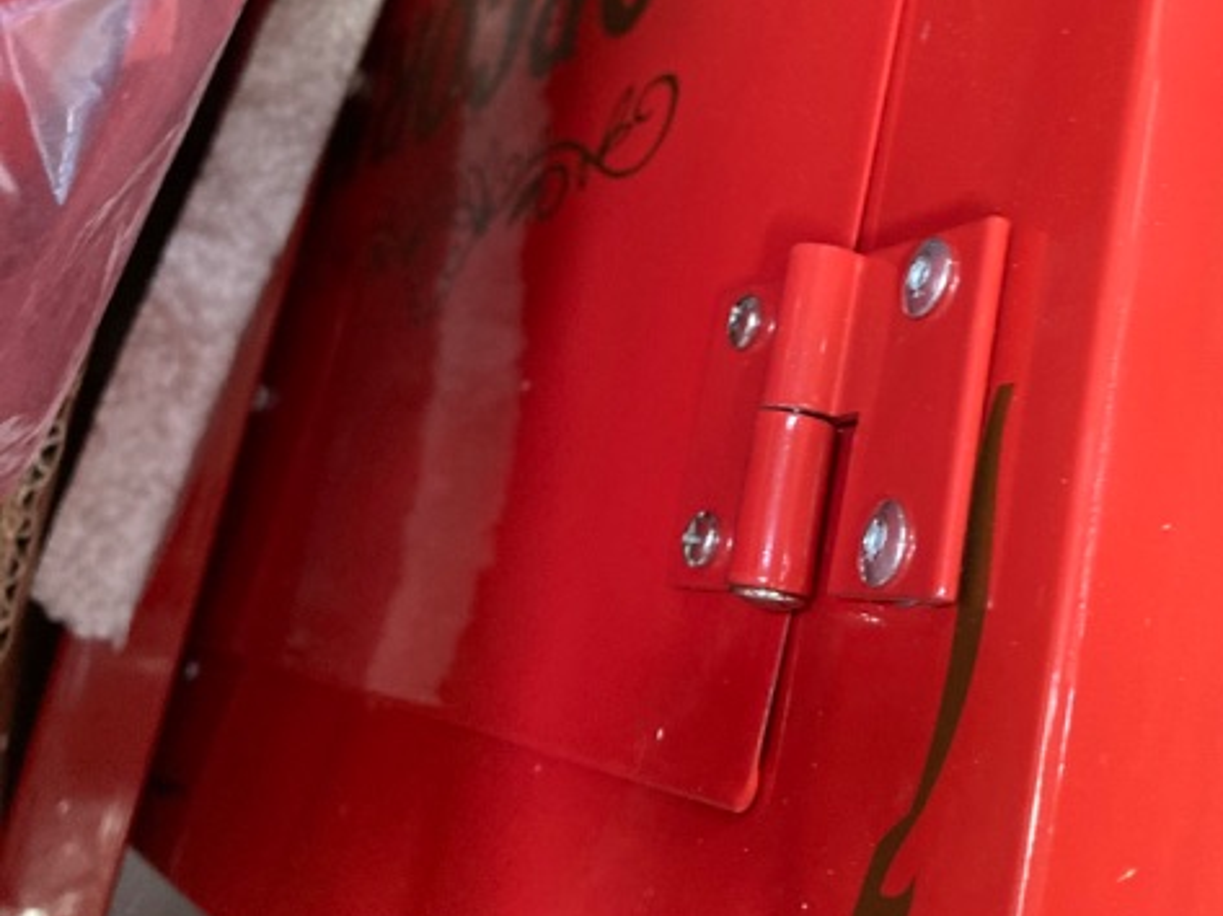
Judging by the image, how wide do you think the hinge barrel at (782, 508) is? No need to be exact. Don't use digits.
one centimetre
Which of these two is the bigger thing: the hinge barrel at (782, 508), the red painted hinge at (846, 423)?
the red painted hinge
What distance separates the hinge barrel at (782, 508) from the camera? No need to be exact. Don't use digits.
thirty-one centimetres
